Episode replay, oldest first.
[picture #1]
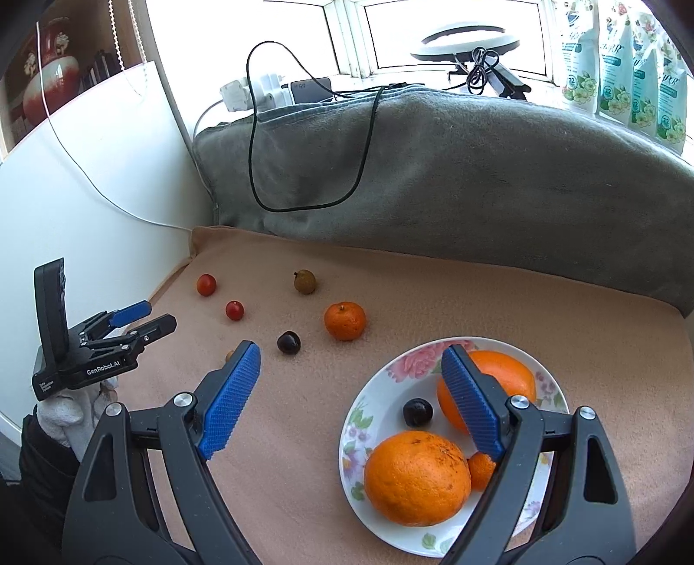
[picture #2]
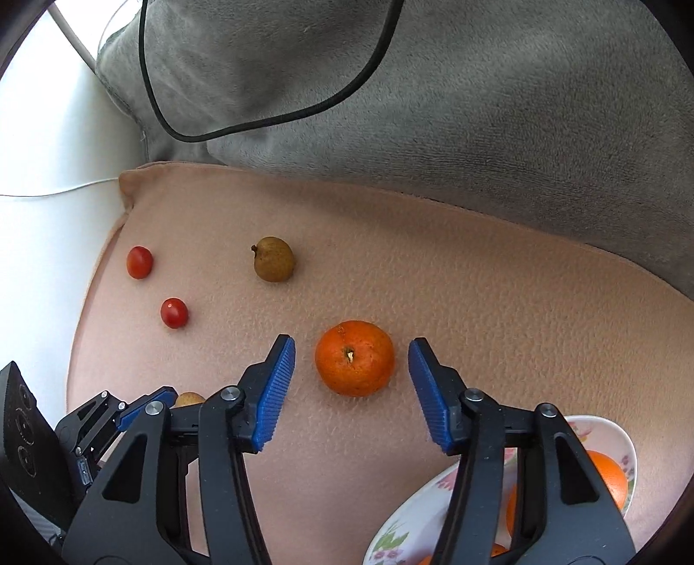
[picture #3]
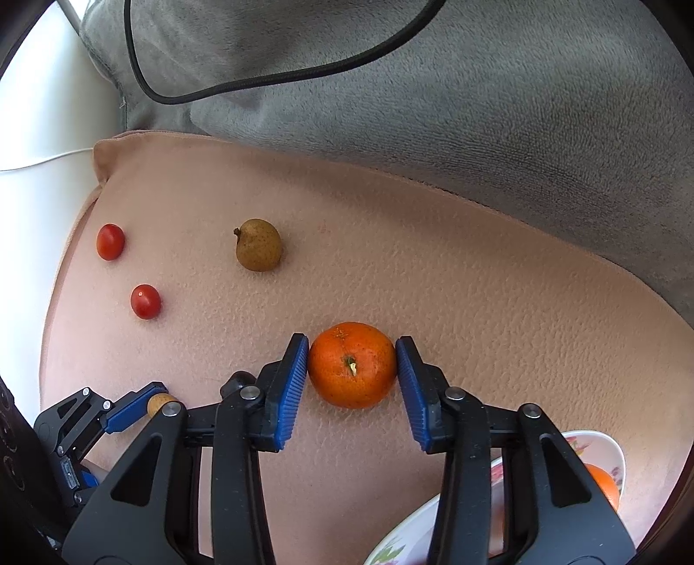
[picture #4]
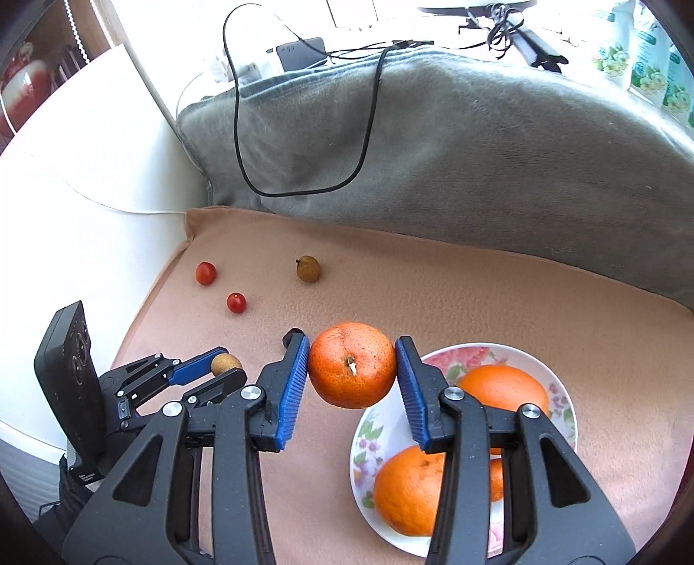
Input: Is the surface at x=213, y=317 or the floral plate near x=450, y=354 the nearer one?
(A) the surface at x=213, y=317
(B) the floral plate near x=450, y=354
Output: B
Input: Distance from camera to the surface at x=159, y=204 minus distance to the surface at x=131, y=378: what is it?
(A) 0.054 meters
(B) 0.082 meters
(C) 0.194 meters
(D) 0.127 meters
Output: C
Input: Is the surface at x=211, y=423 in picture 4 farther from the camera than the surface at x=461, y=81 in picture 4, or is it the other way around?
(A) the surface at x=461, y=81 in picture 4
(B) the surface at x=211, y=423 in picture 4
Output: A
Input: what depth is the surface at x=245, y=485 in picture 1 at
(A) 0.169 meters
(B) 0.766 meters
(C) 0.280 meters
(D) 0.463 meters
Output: A
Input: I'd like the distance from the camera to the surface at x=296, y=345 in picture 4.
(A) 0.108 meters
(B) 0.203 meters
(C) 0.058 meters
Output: A
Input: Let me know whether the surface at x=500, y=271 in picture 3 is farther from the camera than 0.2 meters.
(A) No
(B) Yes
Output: A
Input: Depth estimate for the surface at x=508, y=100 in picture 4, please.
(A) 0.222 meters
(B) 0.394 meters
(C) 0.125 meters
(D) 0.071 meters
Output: C
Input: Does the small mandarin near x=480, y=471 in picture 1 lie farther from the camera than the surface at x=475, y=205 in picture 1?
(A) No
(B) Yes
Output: A
